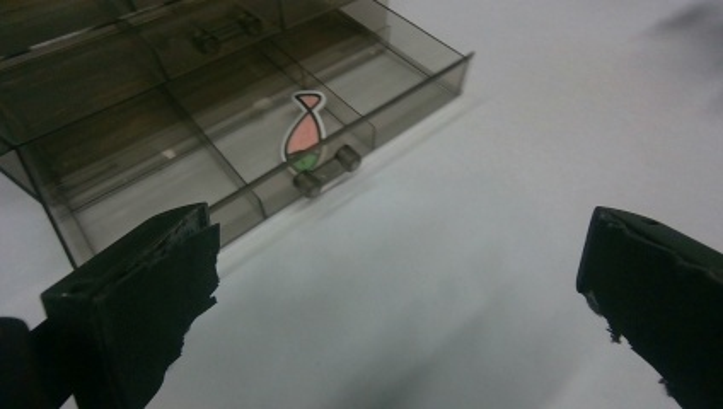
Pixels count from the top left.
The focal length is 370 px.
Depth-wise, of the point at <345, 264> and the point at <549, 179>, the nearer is the point at <345, 264>.
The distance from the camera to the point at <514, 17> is 30 cm.
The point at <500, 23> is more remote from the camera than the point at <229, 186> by 10 cm.
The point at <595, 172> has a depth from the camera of 21 cm.
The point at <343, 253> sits 18 cm from the camera.
